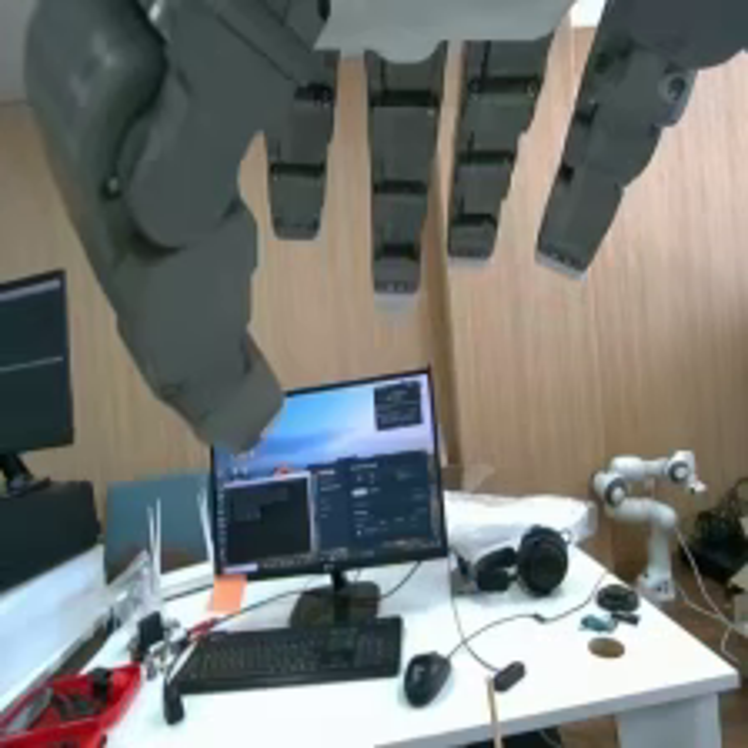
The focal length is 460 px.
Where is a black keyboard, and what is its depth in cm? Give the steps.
Position in the image: (225, 659)
Endpoints: (183, 665), (400, 646)
Apparent size = sqrt((400 - 183)^2 + (665 - 646)^2) = 218 px
True size: about 42.7 cm
Depth = focal length * true size / apparent size = 460 * 42.7 / 218 = 90.1 cm
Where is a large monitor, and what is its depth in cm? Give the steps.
Position in the image: (345, 475)
Endpoints: (214, 502), (440, 480)
Apparent size = sqrt((440 - 214)^2 + (502 - 480)^2) = 227 px
True size: about 52.7 cm
Depth = focal length * true size / apparent size = 460 * 52.7 / 227 = 106.8 cm
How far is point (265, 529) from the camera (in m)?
1.052
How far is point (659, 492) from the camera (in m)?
2.809
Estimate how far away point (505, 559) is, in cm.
108.8
